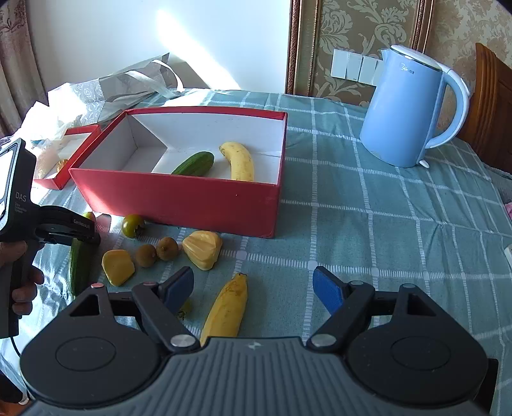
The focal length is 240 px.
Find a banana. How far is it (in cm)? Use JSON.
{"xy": [239, 156], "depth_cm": 37.1}
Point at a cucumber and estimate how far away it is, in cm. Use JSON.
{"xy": [200, 162], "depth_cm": 36.4}
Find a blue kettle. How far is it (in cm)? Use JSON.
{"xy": [402, 114], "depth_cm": 35.7}
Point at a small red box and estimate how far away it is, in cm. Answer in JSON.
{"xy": [123, 178], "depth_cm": 26.4}
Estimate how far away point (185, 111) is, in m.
0.378
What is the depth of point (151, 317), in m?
0.065
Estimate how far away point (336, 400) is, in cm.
3.5
